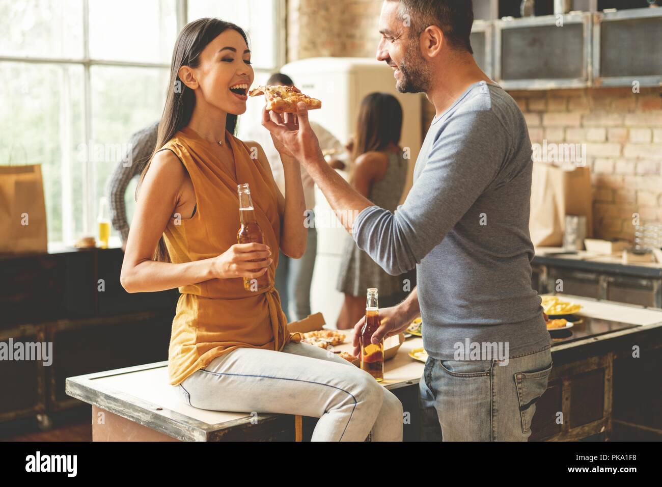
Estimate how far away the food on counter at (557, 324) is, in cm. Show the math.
Opposite edges: (546, 324), (568, 322)
Physical size ≈ 7.9 cm
Apparent size = √((568 − 546)² + (324 − 322)²) = 22 px
Focal length ≈ 800 px
Distance from the camera = focal length × physical size / apparent size = 800 × 7.9 / 22 = 287.3 cm
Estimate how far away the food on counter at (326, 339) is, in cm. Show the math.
Opposite edges: (300, 335), (344, 341)
Physical size ≈ 14.7 cm
Apparent size = √((344 − 300)² + (341 − 335)²) = 44 px
Distance from the camera = focal length × physical size / apparent size = 800 × 14.7 / 44 = 267.3 cm
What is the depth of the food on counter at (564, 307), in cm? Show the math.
Opposite edges: (541, 305), (581, 306)
Physical size ≈ 15.2 cm
Apparent size = √((581 − 541)² + (306 − 305)²) = 40 px
Distance from the camera = focal length × physical size / apparent size = 800 × 15.2 / 40 = 304.0 cm
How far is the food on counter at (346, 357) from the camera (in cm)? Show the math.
Opposite edges: (340, 352), (357, 360)
Physical size ≈ 5.4 cm
Apparent size = √((357 − 340)² + (360 − 352)²) = 19 px
Distance from the camera = focal length × physical size / apparent size = 800 × 5.4 / 19 = 227.4 cm
